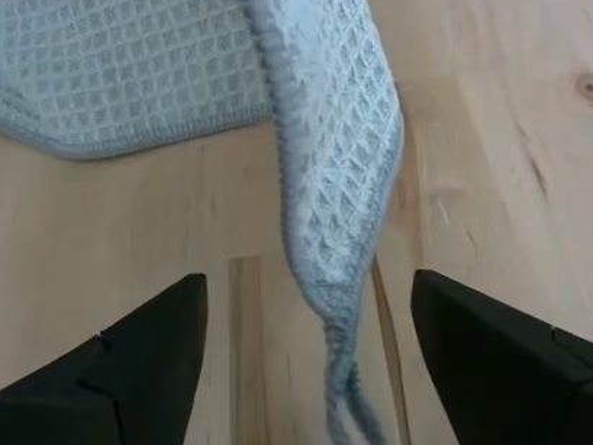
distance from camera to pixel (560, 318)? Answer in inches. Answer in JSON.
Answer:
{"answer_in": 5.0}
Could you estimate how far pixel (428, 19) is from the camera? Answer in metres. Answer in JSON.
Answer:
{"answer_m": 0.196}
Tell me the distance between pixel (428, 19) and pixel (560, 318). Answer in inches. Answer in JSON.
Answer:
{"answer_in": 5.1}
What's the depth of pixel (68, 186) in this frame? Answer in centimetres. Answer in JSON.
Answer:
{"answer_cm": 18.1}
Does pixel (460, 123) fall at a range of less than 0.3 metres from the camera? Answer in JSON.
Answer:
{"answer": true}
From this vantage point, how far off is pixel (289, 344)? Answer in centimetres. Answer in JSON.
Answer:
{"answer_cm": 13.4}
